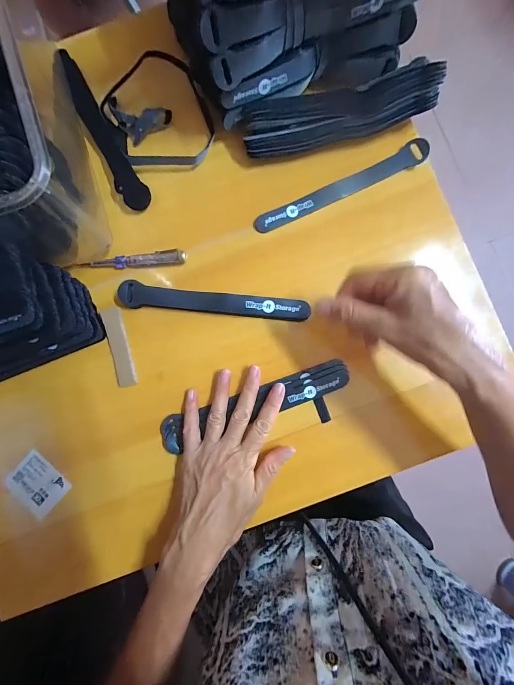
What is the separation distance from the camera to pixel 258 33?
10.29 inches

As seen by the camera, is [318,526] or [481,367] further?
[318,526]

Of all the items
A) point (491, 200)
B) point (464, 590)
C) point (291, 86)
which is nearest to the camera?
point (464, 590)

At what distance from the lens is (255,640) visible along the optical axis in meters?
0.237

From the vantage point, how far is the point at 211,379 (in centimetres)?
32.3

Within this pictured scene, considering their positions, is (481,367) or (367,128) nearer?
(481,367)

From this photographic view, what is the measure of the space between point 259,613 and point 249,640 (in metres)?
0.021

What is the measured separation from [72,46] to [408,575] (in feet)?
2.079

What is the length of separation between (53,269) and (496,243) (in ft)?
5.152

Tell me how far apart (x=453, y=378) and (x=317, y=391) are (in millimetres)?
130

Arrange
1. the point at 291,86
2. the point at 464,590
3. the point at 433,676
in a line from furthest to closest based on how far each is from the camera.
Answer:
1. the point at 291,86
2. the point at 464,590
3. the point at 433,676

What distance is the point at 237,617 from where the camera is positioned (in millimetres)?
259

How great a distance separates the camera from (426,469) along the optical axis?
636mm

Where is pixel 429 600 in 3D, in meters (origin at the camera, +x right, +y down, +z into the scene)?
(0.125, 0.186, 0.215)

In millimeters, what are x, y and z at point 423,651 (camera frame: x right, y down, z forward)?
(108, 201, 194)

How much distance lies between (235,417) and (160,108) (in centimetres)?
36.2

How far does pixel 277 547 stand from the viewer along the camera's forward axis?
1.041 ft

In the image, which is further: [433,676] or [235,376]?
[235,376]

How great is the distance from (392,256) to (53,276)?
0.345m

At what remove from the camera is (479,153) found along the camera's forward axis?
1164 mm

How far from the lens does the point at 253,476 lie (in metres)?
0.286

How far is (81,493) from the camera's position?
0.324 metres

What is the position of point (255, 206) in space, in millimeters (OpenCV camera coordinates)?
(-2, -158, 346)
